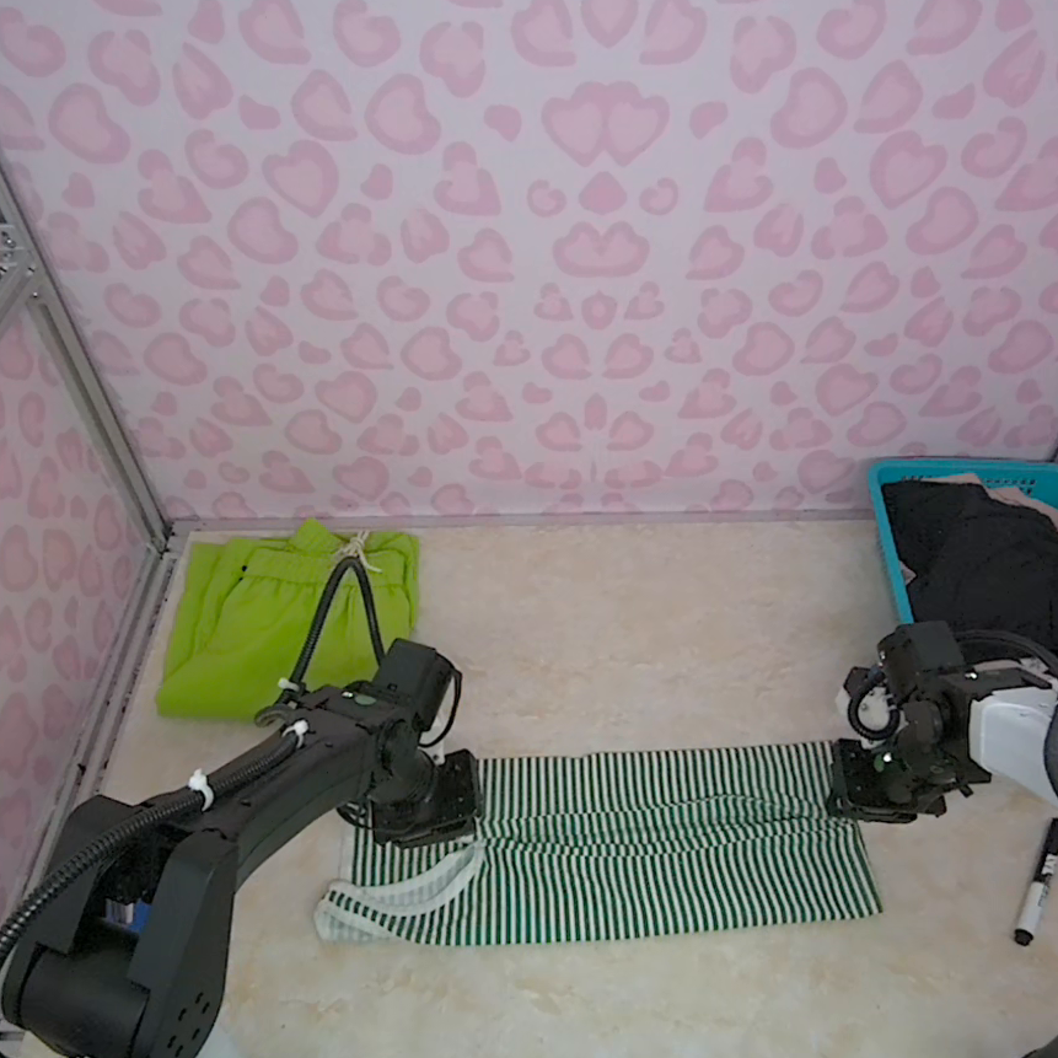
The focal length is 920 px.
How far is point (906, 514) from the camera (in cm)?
109.7
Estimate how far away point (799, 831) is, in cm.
92.8
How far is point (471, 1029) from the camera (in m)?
0.83
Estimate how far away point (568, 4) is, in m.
0.82
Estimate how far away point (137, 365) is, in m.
1.08
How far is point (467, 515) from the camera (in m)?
1.26
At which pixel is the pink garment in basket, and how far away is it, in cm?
(1010, 493), 114.6 cm
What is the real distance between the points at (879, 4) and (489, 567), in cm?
71.5
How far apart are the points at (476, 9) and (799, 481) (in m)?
0.68
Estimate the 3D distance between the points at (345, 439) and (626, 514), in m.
0.39
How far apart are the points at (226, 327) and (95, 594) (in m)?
0.37
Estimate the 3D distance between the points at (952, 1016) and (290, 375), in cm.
96.9
